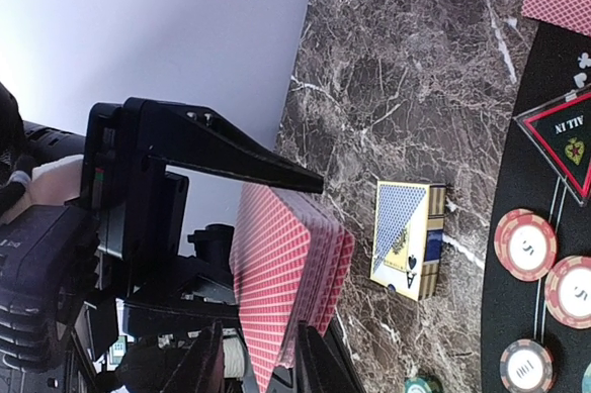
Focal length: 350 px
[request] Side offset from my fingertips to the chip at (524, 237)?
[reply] 157 millimeters right, more or less.
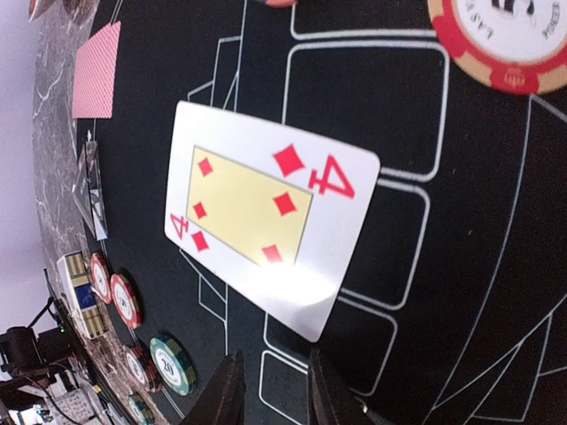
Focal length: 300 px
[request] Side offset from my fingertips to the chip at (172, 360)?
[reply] 59 millimeters left, more or less.
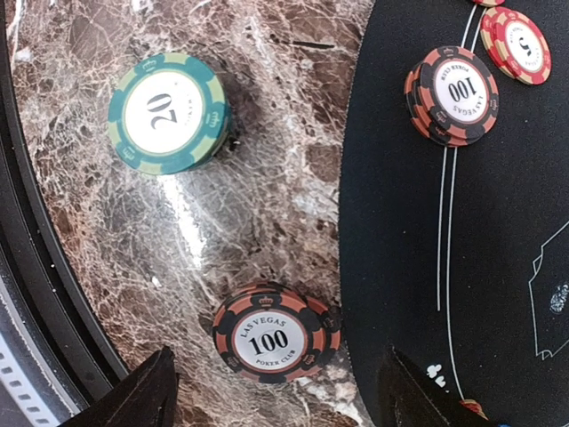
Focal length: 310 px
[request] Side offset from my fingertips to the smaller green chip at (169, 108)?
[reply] 33 millimeters left, more or less.
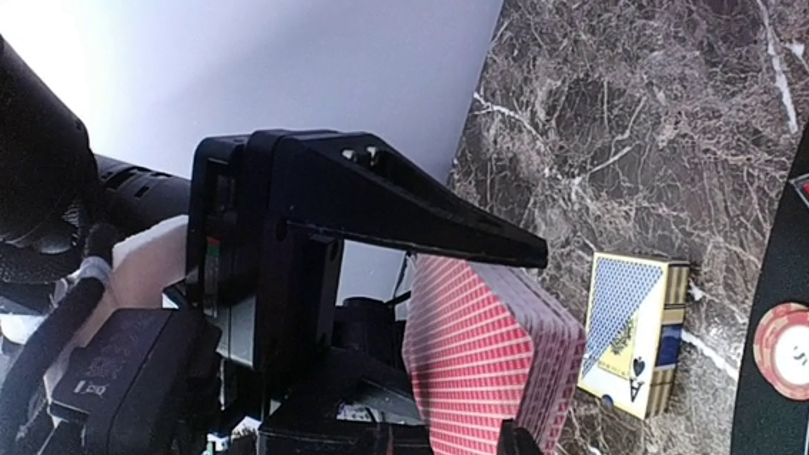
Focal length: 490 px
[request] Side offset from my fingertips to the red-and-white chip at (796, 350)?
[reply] 156 millimeters right, more or less.
